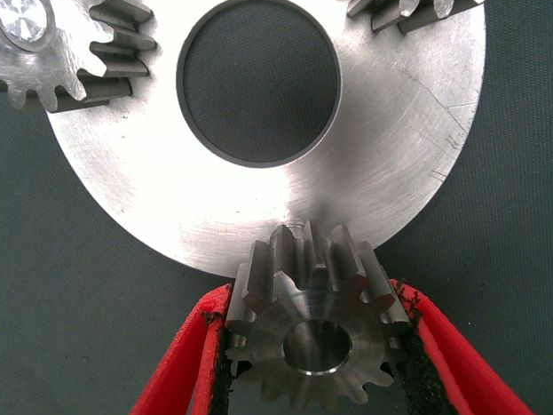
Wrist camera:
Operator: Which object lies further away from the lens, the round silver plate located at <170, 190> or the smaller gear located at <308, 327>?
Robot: The round silver plate.
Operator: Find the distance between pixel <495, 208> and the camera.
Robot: 4.8 inches.
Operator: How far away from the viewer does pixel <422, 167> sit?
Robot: 4.4 inches.
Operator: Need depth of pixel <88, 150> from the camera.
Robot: 4.4 inches.
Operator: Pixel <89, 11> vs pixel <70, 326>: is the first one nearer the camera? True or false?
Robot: True.
